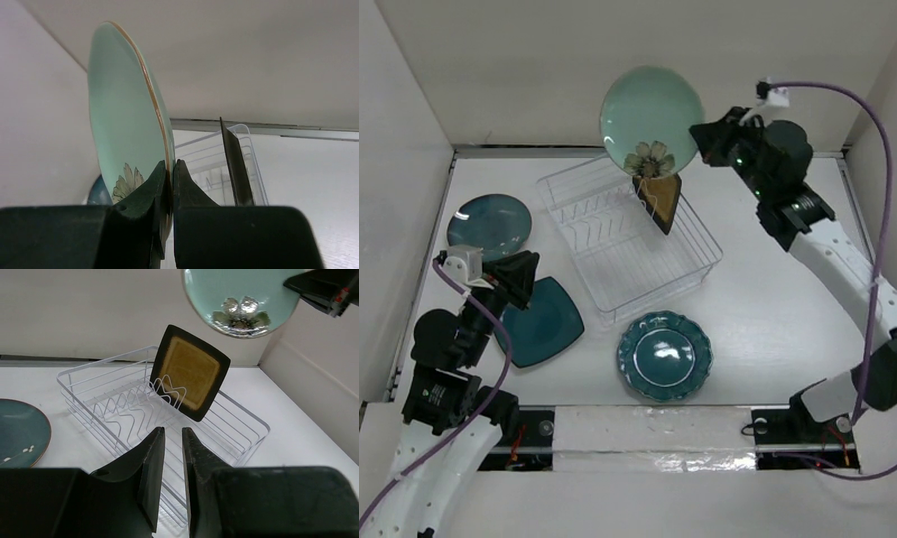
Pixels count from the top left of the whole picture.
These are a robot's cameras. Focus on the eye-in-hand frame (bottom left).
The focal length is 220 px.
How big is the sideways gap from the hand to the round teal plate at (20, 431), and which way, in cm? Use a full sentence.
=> The left-right offset of the round teal plate at (20, 431) with respect to the end effector is 31.5 cm to the left.
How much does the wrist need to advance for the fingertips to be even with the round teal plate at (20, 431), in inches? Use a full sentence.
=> Ignoring sideways offset, the round teal plate at (20, 431) is ahead of the fingertips along the approach axis by 6.0 in.
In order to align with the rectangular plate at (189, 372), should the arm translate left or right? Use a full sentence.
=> With respect to the fingers, the rectangular plate at (189, 372) is located on the right.
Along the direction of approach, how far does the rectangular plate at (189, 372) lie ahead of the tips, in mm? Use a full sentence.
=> Along the gripper's pointing direction, the rectangular plate at (189, 372) lies ahead of the fingertips by 330 mm.
